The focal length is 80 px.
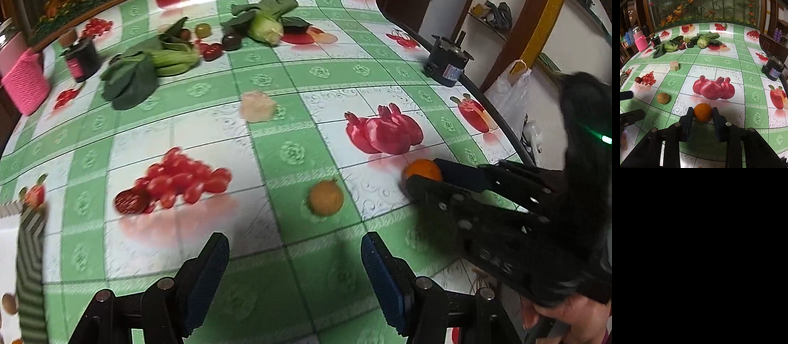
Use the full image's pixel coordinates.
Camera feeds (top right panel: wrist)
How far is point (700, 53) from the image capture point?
256 mm

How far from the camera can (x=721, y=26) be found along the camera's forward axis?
34.5cm

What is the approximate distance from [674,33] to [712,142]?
57.6 centimetres

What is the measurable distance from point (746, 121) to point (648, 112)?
194 millimetres

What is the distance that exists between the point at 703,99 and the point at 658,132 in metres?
0.101

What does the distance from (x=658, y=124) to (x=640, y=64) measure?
12.00 inches

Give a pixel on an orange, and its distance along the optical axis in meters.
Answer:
[702, 114], 0.105 meters

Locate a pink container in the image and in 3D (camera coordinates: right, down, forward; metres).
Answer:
(641, 43), at (-0.398, -0.271, 0.342)

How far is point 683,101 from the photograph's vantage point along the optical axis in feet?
0.484

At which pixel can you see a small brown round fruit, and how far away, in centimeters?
(663, 98), 13.4 centimeters

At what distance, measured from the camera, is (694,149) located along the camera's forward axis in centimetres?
9.1

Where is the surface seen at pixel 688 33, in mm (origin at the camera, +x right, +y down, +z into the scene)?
(-89, -304, 405)

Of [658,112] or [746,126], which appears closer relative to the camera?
[746,126]

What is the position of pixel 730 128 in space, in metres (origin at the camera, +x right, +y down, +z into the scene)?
(0.025, 0.042, 0.065)

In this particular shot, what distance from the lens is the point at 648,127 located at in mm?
110

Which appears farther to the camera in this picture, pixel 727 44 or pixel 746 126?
pixel 727 44

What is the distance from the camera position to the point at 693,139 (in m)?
0.102

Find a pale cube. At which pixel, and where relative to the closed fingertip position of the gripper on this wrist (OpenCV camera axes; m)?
[674,66], offset (-0.074, -0.092, 0.066)

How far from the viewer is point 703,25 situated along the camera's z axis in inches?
14.38

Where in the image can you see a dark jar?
(655,40)

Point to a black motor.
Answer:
[774,70]

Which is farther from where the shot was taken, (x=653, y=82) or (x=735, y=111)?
(x=653, y=82)

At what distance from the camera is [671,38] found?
423 mm
